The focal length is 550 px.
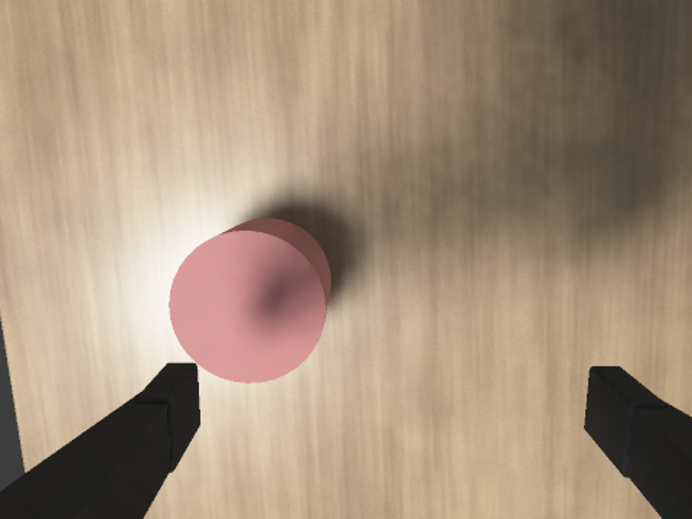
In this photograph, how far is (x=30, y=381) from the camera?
0.23 m

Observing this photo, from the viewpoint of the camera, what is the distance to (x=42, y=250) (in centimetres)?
22.2

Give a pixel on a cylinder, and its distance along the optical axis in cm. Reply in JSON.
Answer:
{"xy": [251, 300], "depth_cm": 17.8}

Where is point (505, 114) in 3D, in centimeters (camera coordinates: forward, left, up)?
(21.2, -6.2, 5.6)

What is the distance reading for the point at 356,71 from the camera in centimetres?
21.0

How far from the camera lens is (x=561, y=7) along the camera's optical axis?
0.20 meters

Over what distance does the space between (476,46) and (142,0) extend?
127 millimetres

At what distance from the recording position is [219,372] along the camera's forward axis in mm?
182

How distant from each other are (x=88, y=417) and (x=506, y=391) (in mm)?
178

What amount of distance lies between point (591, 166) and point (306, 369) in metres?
0.14

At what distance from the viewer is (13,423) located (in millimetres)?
939

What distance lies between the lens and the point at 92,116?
213mm

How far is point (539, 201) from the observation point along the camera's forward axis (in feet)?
0.71

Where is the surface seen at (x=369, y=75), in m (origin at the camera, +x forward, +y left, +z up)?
(0.210, -0.009, 0.071)

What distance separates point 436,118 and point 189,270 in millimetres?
109
